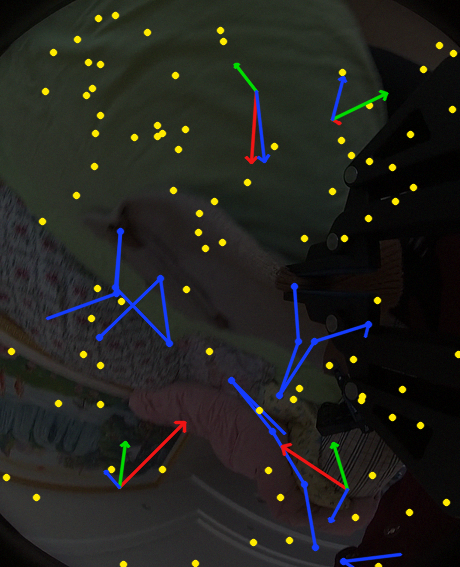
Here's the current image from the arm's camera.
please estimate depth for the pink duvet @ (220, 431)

That's 815 mm.

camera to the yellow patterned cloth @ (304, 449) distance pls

Approximately 609 mm.

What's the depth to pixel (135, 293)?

Pixel (135, 293) sits about 712 mm away.

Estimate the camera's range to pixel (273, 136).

That's 107 mm.

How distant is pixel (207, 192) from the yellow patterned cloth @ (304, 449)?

About 859 mm, straight-line.

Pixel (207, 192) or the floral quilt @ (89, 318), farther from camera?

The floral quilt @ (89, 318), it's more distant.

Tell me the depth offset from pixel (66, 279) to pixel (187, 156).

Roughly -376 mm.

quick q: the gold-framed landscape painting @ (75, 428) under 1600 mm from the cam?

yep

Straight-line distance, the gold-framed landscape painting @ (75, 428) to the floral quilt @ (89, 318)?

It's about 774 mm.

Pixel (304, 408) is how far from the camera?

Maybe 749 mm.

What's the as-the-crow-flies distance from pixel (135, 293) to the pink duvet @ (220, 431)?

689 mm or so.

